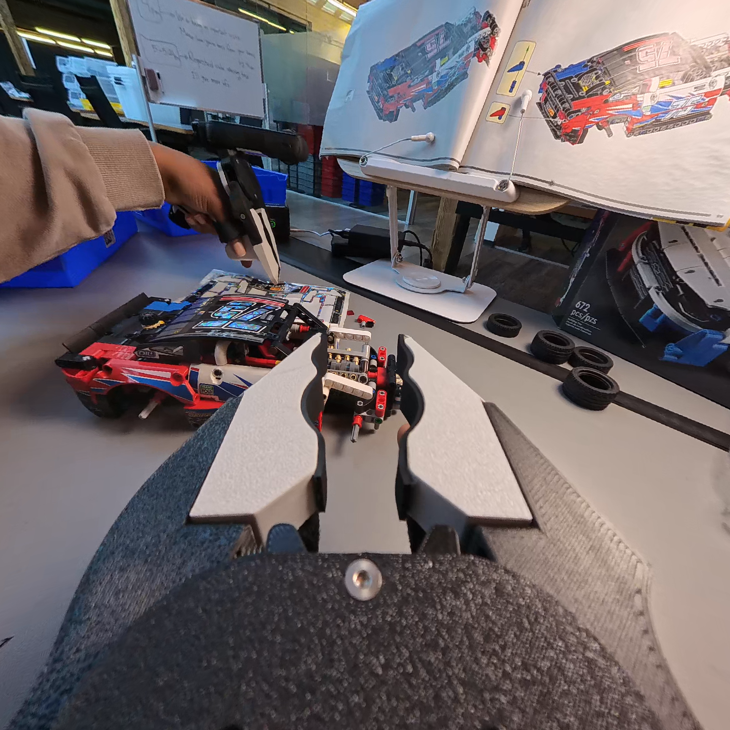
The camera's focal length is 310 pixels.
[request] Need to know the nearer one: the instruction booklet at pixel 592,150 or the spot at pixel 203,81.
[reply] the instruction booklet at pixel 592,150
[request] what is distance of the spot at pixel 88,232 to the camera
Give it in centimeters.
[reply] 30.3 cm
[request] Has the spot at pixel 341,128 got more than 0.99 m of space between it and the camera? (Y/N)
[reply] N
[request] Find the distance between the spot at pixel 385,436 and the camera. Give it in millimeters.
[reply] 246 mm
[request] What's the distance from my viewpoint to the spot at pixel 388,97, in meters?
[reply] 0.397 m
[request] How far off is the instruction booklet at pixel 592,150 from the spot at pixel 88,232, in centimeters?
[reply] 50.8 cm
